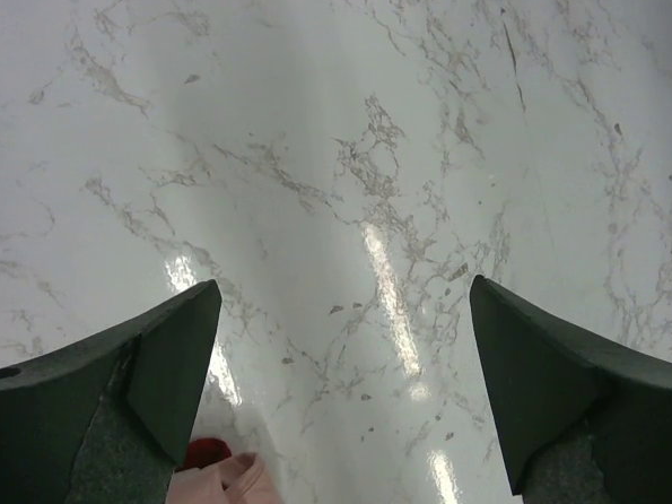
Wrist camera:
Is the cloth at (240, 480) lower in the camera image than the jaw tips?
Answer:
Yes.
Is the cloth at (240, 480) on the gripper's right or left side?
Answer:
Left, as far as I can tell.
